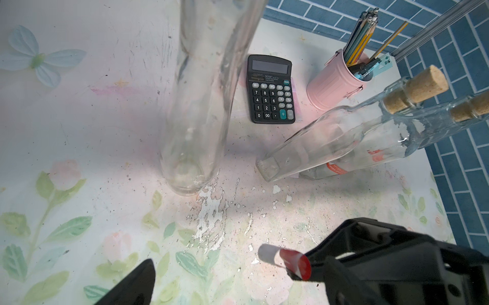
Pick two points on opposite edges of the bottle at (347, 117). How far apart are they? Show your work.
Physical span: about 4.2 cm
Endpoints: (340, 106), (361, 139)
Apparent span = sqrt((361 - 340)^2 + (139 - 106)^2) = 39 px
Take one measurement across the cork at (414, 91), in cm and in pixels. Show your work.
Physical span: about 1.9 cm
Endpoints: (409, 80), (419, 102)
Apparent span = sqrt((419 - 409)^2 + (102 - 80)^2) = 24 px
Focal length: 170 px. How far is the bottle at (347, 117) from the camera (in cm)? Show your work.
Depth = focal length * physical span / apparent span = 170 * 4.2 / 39 = 18.3 cm
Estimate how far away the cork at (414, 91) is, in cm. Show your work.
Depth = focal length * physical span / apparent span = 170 * 1.9 / 24 = 13.5 cm
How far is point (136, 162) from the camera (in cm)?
30.3
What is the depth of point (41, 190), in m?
0.254
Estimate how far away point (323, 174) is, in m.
0.364
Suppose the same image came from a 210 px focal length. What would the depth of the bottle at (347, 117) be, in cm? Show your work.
Depth = focal length * physical span / apparent span = 210 * 4.2 / 39 = 22.6 cm
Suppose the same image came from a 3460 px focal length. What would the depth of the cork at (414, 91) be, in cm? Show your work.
Depth = focal length * physical span / apparent span = 3460 * 1.9 / 24 = 273.9 cm
